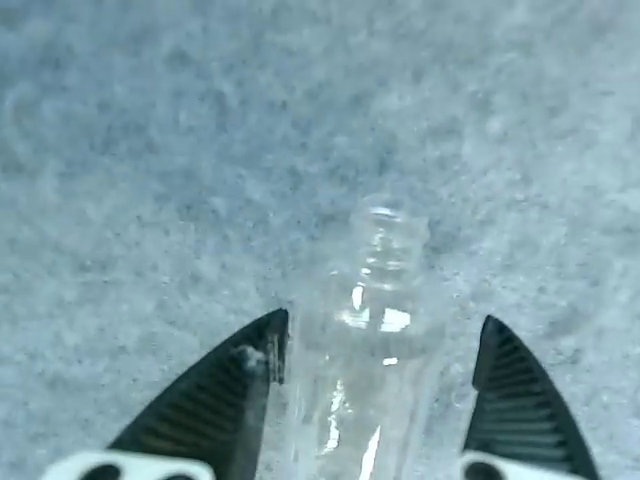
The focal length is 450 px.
Tell me how far into the scene the spot at (218, 246) sits, measured from the camera. No need to be exact. Write numbers in words.
fourteen centimetres
Find the depth of the spot at (129, 243). No need to be exact. Write numbers in words.
fourteen centimetres
How far would I have to move to get from the spot at (309, 464) to the spot at (129, 243) in a straight line? No need to be exact. Write numbers in words.
ten centimetres
